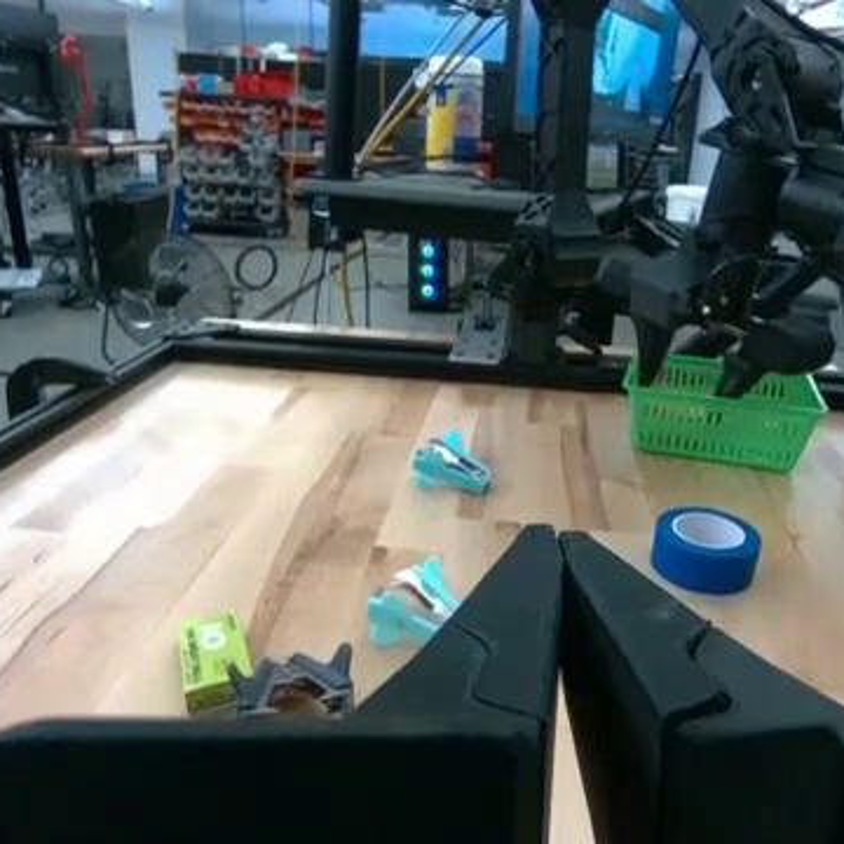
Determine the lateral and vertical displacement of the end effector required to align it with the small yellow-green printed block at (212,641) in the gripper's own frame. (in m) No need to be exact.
Left 0.14 m, down 0.16 m

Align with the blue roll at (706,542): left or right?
Right

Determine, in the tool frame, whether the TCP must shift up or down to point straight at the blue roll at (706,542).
Down

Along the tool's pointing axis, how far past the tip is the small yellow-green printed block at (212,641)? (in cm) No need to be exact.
20 cm

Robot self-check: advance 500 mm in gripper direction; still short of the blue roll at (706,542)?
No

